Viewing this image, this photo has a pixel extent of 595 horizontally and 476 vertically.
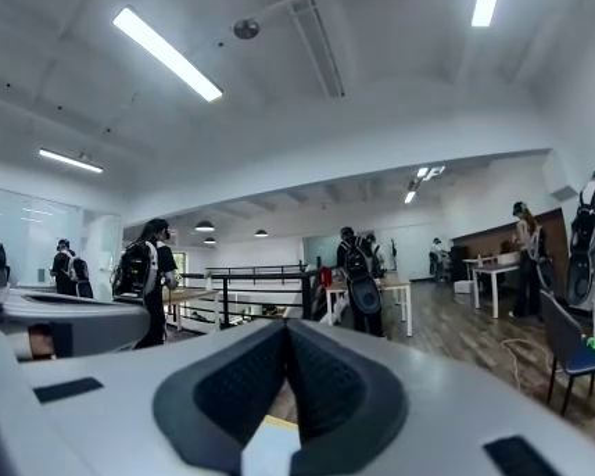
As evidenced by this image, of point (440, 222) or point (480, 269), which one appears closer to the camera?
point (480, 269)

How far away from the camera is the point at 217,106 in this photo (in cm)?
292.7

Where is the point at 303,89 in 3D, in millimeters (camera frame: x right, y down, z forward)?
(98, -2251, 2708)

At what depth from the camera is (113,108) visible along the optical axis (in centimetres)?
247.5

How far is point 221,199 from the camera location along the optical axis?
3.30m

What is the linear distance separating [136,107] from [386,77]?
410.7cm

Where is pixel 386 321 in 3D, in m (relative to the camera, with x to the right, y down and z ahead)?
(1.593, 1.518, 3.527)

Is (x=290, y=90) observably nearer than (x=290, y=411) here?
No

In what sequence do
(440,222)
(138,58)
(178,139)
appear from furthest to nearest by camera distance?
(440,222) > (178,139) > (138,58)

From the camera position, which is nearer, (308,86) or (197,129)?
(308,86)

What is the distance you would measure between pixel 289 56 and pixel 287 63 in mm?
113

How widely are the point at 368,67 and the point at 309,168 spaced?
1676 mm

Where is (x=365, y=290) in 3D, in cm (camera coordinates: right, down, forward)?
(81.5, 64.1, 243.9)

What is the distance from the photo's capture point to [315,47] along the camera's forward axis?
190.1 cm

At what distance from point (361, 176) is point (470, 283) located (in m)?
4.51

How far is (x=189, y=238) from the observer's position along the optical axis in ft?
19.11

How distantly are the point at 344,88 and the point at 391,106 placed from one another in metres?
0.77

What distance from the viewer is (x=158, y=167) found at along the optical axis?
403.8 cm

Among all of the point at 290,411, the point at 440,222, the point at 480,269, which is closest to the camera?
the point at 290,411

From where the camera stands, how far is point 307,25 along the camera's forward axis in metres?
1.60

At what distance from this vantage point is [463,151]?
209.7 cm

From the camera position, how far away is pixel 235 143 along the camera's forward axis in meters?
3.30

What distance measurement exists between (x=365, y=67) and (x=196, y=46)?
2266mm
